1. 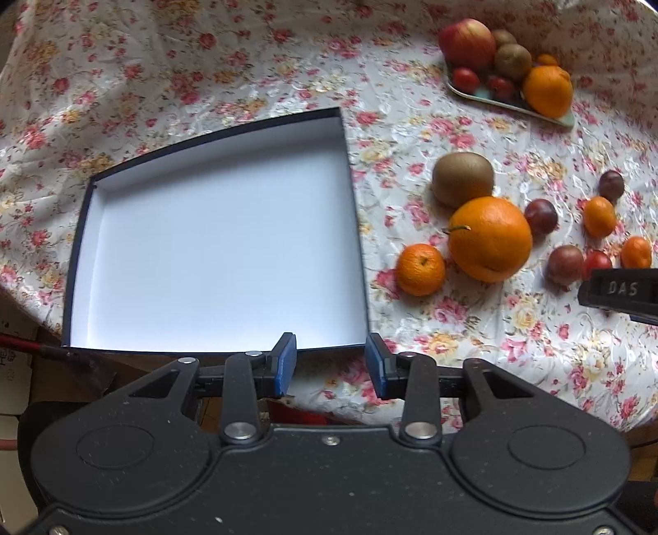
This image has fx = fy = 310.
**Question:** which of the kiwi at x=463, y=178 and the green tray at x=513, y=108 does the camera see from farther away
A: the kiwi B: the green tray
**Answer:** B

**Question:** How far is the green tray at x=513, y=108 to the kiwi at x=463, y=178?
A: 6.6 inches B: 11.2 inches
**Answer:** A

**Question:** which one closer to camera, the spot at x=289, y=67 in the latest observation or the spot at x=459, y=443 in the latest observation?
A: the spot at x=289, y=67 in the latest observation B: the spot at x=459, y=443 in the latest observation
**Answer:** B

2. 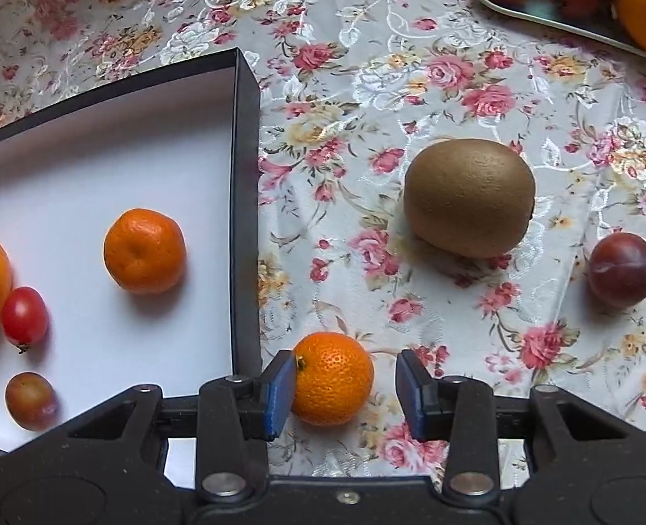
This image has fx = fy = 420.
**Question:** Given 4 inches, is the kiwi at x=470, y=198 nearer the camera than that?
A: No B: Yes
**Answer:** A

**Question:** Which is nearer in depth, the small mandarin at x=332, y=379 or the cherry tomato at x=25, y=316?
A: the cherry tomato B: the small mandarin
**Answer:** B

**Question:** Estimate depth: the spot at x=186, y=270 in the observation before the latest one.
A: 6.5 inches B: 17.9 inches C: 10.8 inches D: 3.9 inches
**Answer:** C

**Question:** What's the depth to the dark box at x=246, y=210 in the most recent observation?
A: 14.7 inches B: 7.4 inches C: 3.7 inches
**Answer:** B

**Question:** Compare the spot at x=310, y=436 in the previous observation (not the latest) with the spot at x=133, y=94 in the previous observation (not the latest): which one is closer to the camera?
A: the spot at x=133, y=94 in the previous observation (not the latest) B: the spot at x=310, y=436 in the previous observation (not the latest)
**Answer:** B

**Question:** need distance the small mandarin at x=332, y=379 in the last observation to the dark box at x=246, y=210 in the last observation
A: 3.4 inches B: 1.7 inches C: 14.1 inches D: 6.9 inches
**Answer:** A

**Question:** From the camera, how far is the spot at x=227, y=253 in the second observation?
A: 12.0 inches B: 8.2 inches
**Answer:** B

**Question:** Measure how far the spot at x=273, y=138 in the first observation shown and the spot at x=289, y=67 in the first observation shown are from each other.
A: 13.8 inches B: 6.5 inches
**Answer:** B

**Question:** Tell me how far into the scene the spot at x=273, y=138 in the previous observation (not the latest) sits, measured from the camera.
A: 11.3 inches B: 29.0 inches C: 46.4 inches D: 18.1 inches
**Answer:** A

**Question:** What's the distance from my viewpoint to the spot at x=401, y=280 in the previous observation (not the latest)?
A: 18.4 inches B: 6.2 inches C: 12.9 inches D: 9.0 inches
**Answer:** D

